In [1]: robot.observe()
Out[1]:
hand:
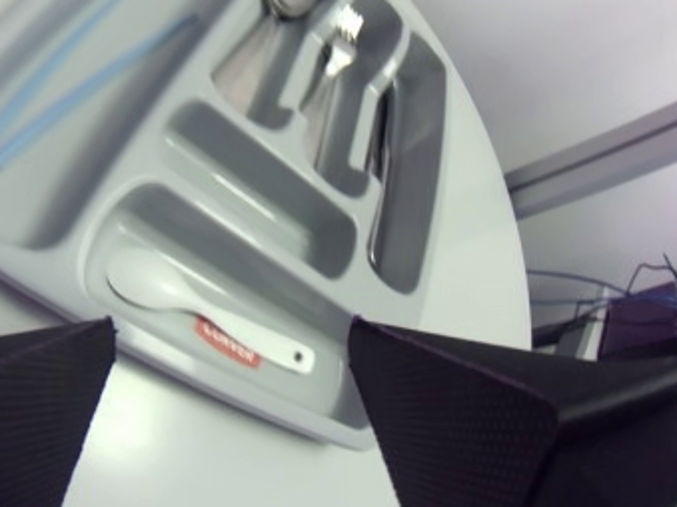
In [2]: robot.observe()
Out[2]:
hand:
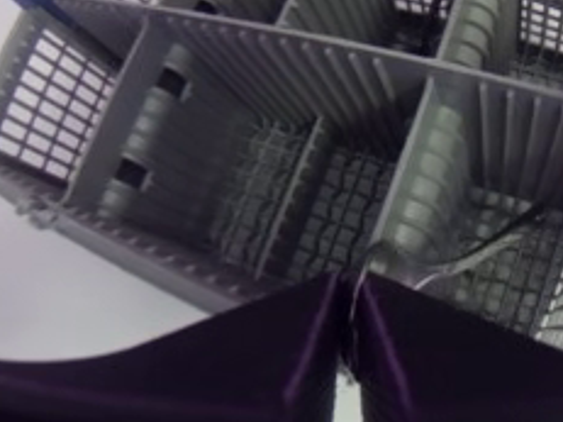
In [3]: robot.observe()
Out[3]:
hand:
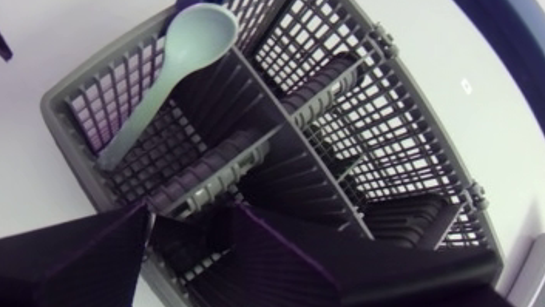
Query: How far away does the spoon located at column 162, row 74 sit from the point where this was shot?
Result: 13.8 centimetres.
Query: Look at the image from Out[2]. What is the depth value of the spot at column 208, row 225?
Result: 24.5 centimetres.
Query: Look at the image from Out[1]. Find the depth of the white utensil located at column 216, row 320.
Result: 22.5 centimetres.
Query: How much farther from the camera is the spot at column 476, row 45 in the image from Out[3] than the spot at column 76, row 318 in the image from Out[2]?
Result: 11.1 centimetres.
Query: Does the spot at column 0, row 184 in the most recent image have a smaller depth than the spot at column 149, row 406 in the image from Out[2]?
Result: No.
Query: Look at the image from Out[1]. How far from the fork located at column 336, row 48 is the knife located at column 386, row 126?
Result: 8.2 centimetres.
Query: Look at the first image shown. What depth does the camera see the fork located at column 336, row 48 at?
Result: 33.8 centimetres.
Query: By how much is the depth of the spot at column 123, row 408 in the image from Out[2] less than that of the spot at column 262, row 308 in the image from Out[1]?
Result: 20.2 centimetres.
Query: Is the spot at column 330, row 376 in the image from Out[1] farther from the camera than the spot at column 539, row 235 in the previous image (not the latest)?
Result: Yes.
